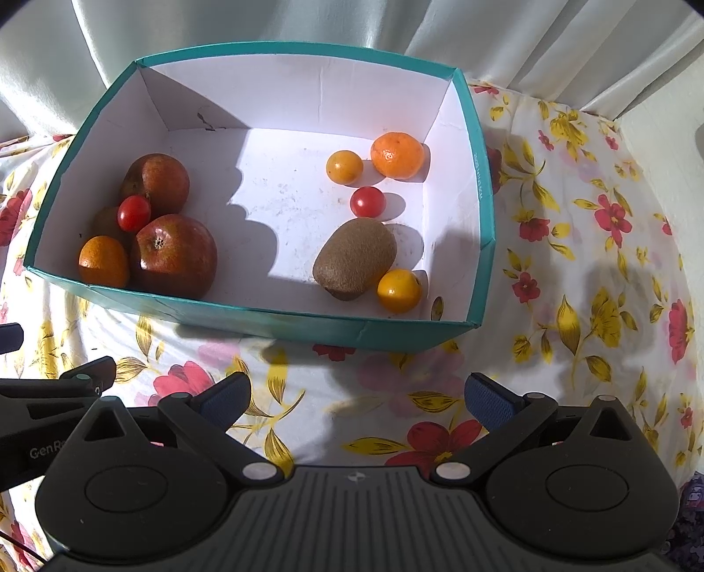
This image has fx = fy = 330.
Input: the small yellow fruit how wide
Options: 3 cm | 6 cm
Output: 3 cm
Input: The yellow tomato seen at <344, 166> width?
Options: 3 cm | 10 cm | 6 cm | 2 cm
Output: 3 cm
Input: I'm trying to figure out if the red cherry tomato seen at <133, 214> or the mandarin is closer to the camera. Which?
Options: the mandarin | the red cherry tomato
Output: the red cherry tomato
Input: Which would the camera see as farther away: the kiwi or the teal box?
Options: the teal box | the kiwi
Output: the kiwi
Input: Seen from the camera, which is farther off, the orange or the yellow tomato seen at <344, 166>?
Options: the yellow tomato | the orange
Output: the yellow tomato
